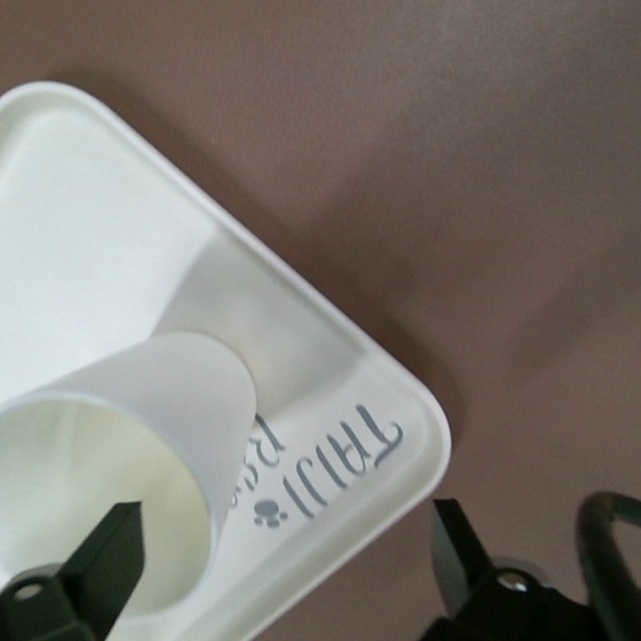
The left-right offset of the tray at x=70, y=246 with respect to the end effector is 9.1 cm to the left.
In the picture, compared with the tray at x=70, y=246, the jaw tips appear lower.
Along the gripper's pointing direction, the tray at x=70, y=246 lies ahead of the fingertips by 5.6 cm.
